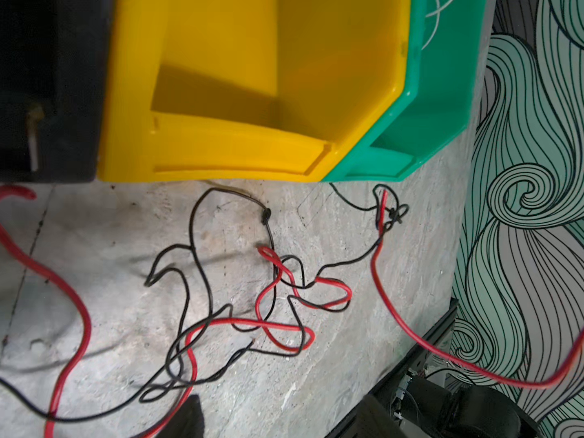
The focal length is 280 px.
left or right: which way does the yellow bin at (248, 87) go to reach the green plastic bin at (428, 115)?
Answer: right
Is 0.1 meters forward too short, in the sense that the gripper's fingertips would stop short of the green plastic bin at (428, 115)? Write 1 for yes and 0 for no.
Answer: 1
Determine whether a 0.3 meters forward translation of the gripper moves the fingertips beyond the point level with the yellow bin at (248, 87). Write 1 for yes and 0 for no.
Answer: 1
